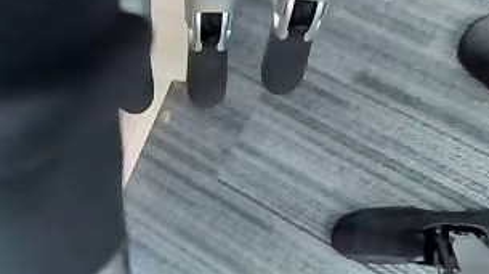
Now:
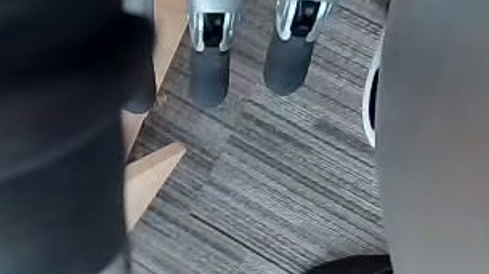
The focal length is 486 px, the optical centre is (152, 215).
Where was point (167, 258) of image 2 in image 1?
[191, 229]
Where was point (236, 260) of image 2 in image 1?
[265, 229]
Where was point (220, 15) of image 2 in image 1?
on the gripper
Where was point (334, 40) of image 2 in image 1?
out of view
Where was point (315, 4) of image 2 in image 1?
on the gripper
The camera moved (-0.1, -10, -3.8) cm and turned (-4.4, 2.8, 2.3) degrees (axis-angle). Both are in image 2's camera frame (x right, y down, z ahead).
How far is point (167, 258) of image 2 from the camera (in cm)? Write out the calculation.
Same point in image 1: (191, 229)
Lens distortion: small
Without the rotation = (191, 229) rotated by (4.4, -2.8, -2.3) degrees = (167, 191)
Shift in y = 191 - 258 = -67 px
Pixels from centre = 191 - 215 = -24 px
Depth = (focal length * move down - pixels from centre * move ahead) / shift = (486 * (-10) - (-24) * (-3.8)) / (-67) = (-4860 - 91.2) / (-67) = -4951.2 / (-67) = 73.9 cm
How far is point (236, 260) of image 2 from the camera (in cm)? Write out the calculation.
Same point in image 1: (265, 229)
Lens distortion: small
Without the rotation = (265, 229) rotated by (4.4, -2.8, -2.3) degrees = (240, 188)
Shift in y = 188 - 260 = -72 px
Pixels from centre = 188 - 215 = -27 px
Depth = (focal length * move down - pixels from centre * move ahead) / shift = (486 * (-10) - (-27) * (-3.8)) / (-72) = (-4860 - 102.6) / (-72) = -4962.6 / (-72) = 68.9 cm
